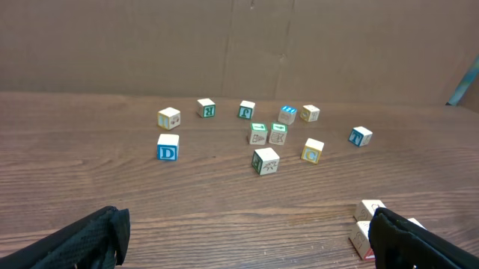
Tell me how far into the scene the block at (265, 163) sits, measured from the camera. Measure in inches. 15 in
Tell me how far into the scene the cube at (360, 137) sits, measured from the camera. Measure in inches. 20 in
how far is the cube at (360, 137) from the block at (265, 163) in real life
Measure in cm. 25 cm
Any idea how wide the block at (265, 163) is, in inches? 2 in
